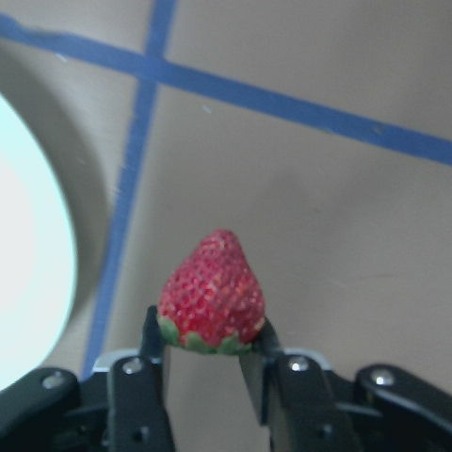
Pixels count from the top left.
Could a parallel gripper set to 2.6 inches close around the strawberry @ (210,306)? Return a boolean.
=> True
